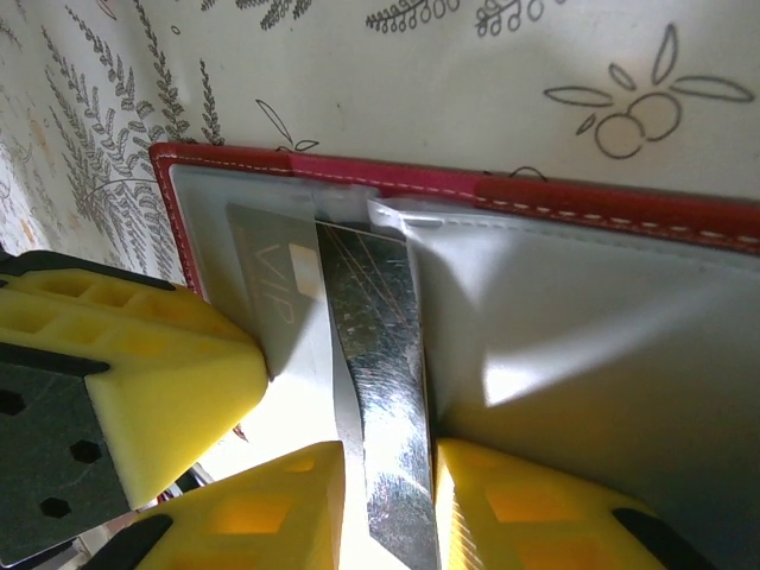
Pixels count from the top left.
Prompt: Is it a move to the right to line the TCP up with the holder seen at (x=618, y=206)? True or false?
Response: True

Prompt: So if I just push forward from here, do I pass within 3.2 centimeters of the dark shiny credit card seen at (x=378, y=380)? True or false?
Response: True

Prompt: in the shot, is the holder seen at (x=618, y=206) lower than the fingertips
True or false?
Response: False.

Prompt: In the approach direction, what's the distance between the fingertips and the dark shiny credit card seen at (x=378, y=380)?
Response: 0.7 centimeters in the pointing direction.

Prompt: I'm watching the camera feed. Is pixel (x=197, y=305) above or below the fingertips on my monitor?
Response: Pixel (x=197, y=305) appears above the fingertips in the photo.

